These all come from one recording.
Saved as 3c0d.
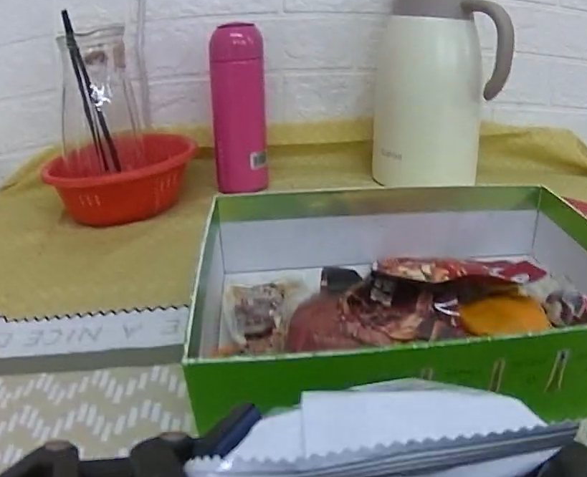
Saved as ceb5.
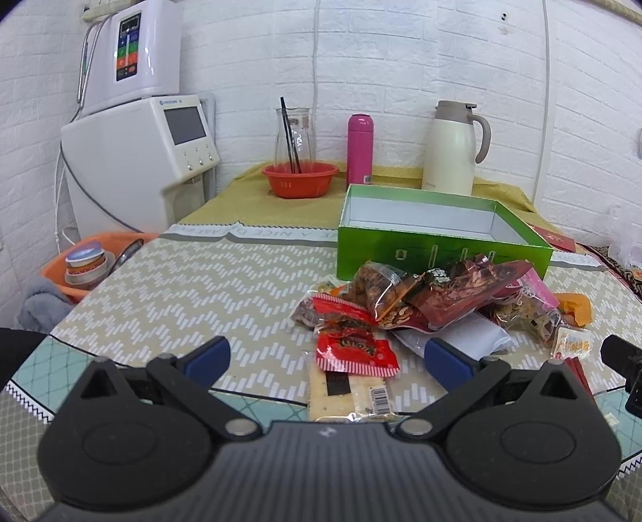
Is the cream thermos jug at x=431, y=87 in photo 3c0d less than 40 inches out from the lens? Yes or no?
yes
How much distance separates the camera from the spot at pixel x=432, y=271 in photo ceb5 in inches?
about 12.2 inches
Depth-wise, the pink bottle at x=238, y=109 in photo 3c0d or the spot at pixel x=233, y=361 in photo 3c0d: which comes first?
the spot at pixel x=233, y=361 in photo 3c0d
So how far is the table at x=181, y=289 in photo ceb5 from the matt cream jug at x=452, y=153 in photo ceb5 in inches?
about 24.6 inches
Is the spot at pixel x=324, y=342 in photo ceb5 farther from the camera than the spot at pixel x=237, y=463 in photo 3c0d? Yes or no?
yes
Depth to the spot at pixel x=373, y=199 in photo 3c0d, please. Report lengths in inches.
about 16.7 inches
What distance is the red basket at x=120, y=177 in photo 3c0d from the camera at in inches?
about 20.3 inches
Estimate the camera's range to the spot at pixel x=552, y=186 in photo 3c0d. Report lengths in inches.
about 25.2 inches
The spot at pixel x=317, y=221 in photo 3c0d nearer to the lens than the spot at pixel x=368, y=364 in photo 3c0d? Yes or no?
no
